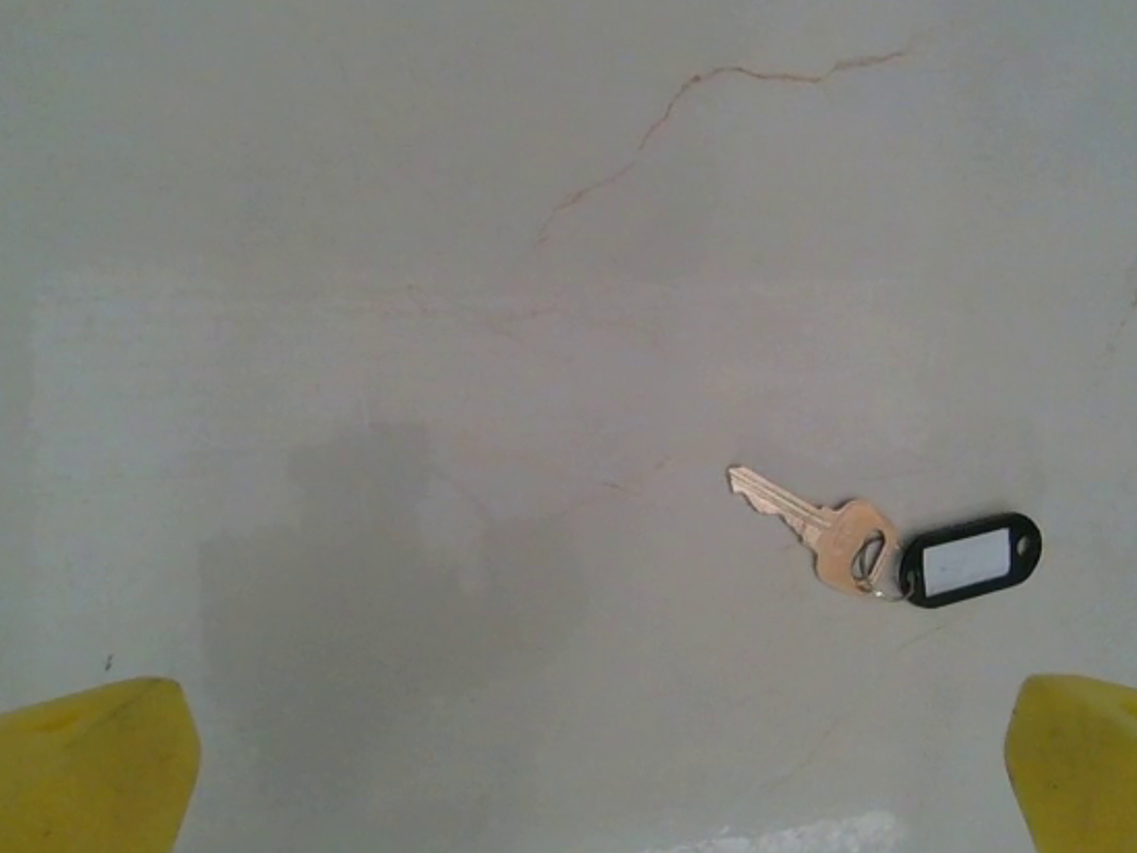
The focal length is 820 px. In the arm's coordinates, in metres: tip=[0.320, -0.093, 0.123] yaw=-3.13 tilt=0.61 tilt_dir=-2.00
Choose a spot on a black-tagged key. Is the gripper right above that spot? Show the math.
Black-tagged key: pixel (885, 547)
Going straight down, the gripper lands at: (475, 602)
Gap right in the picture ≈ 0.112 m
Gap up in the picture ≈ 0.010 m
Picture right, in the arm's axes = (cos(yaw), sin(yaw)) = (cos(-3.13), sin(-3.13)) = (-1.000, -0.012)
Picture up, in the arm's axes = (-sin(yaw), cos(yaw)) = (0.012, -1.000)
Move = gap right × picture right + gap up × picture up = 0.112 × (-1.000, -0.012) + 0.010 × (0.012, -1.000) = (-0.112, -0.011) m
New position = tip + move = (0.320, -0.093) + (-0.112, -0.011) = (0.208, -0.104) m
Distance to move = √((-0.112)² + (-0.011)²) = 0.113 m
Lined up (within 0.02 m)? 0.113 ≥ 0.02, so no
